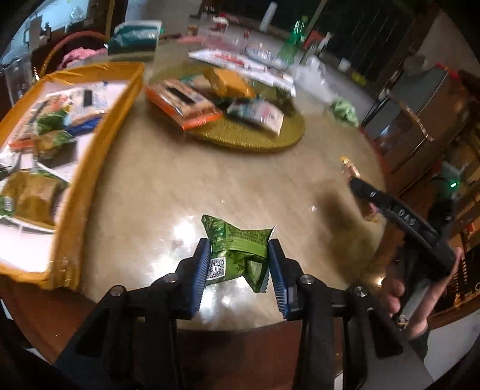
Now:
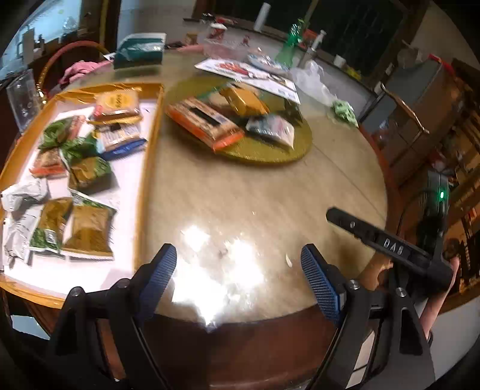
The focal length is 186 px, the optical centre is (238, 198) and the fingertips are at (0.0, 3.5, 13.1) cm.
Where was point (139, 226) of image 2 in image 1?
[73, 197]
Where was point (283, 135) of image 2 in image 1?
[269, 120]
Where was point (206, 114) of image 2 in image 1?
[183, 94]
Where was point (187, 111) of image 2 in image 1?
[163, 89]
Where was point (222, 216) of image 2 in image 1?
[184, 202]
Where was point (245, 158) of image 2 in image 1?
[220, 141]
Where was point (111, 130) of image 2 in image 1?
[82, 106]
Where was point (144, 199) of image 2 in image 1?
[91, 172]
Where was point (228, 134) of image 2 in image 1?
[202, 113]
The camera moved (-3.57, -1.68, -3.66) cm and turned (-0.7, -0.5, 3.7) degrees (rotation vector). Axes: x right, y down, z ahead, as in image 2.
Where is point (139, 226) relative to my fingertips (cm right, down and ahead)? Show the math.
In image 1: (73, 197)
Lens distortion: too large to triangulate
Estimated depth ≈ 12.6 cm
Right of the camera ≈ -7.5 cm
Down from the camera ≈ 2.1 cm
From the fingertips = (right, down, depth) - fingertips = (-7.5, 2.1, 12.6) - (0.0, 3.5, 13.1) = (-7.5, -1.4, -0.5) cm
Between the fingers? no
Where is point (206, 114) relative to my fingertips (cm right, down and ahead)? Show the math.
In image 1: (183, 94)
Lens distortion: too large to triangulate
Estimated depth ≈ 25.2 cm
Right of the camera ≈ -4.6 cm
Down from the camera ≈ -12.4 cm
From the fingertips = (right, down, depth) - fingertips = (-4.6, -12.4, 25.2) - (0.0, 3.5, 13.1) = (-4.6, -15.9, 12.1) cm
Between the fingers? no
